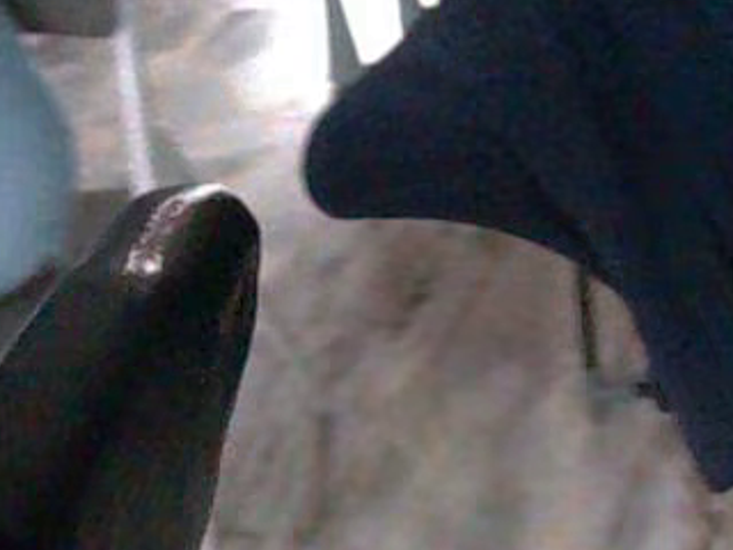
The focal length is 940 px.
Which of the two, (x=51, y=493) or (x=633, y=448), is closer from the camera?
(x=51, y=493)

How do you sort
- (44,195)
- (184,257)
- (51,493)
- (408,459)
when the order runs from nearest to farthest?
1. (51,493)
2. (184,257)
3. (44,195)
4. (408,459)

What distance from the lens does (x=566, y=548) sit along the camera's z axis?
0.845 metres

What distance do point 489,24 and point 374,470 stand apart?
71.5 centimetres

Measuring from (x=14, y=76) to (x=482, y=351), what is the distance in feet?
1.845

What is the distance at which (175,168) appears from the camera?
73.0 centimetres

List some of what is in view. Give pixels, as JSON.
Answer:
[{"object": "navy garment", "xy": [660, 72]}]

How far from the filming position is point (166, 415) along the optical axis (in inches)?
2.99

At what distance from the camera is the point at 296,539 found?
920 mm

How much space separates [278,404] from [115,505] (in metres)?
0.983

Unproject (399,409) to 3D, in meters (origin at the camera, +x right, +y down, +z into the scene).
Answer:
(0.037, 0.139, 0.996)

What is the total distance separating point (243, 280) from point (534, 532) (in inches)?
32.20

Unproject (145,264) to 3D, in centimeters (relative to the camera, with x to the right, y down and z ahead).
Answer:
(-1.9, -0.1, 8.2)

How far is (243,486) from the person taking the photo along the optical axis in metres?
0.980

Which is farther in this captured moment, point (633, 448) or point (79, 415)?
point (633, 448)

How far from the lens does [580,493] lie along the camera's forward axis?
34.60 inches

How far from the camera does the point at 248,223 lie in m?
0.100

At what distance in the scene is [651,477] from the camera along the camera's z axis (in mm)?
873
